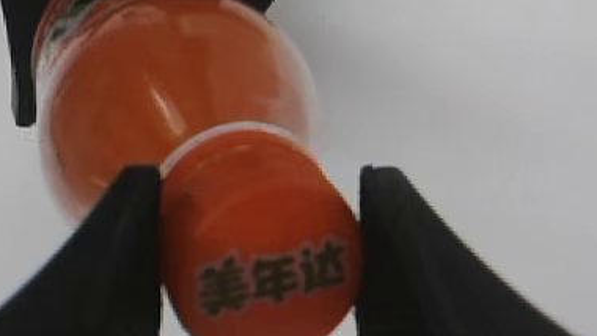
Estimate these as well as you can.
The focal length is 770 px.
> Which direction, left or right, must x grow across the image so that the cap @ column 260, row 262 gets a smaller x than the bottle @ column 159, row 68?
left
> If you rotated the image a full 360 degrees, which side of the cap @ column 260, row 262 would the bottle @ column 159, row 68 be on, right or left?
left
